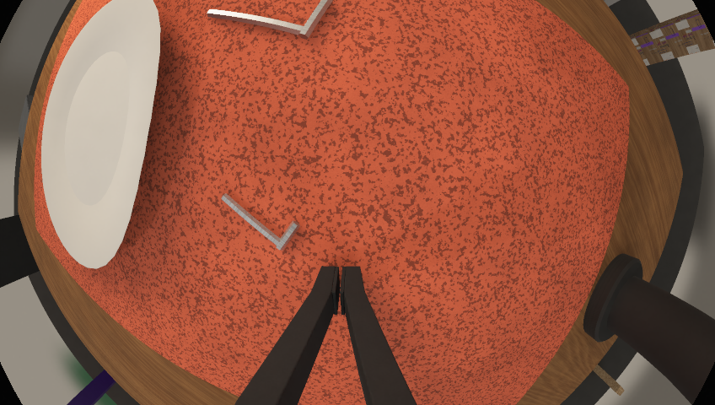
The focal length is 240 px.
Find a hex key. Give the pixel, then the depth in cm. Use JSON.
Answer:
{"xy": [260, 227], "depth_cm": 12.1}

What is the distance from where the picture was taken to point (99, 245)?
11.1 cm

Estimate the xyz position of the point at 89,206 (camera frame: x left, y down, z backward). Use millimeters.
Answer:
(233, 3, -119)

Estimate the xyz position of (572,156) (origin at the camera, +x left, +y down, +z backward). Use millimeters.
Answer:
(-149, -32, -120)

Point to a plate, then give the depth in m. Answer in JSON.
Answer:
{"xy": [108, 131], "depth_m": 0.112}

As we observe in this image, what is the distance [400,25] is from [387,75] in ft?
0.113

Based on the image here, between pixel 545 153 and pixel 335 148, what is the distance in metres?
0.130

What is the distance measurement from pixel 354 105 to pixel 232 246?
0.104 metres

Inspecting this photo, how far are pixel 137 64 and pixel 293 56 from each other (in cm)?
12.3

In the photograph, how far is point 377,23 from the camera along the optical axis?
0.110 m

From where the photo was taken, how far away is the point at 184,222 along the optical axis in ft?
0.409

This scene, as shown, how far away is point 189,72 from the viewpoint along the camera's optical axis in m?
0.113

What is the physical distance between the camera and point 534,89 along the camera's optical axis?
114 millimetres

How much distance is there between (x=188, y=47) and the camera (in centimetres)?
11.0

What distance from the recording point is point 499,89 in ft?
0.377

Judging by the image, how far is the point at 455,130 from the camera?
0.389ft
